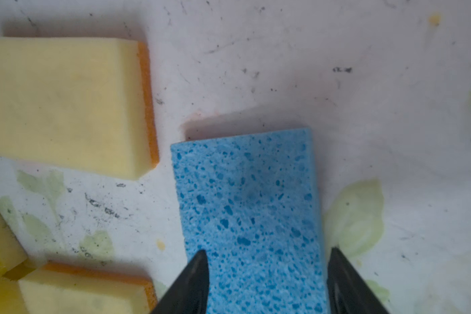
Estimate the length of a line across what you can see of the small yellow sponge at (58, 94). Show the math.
Physical size ≈ 7.5 cm
Edge pixels: (57, 165), (59, 38)
Apparent size = sqrt((59 - 57)^2 + (165 - 38)^2) = 127 px
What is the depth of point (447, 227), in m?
0.11
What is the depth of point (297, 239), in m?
0.11
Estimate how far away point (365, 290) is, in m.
0.07
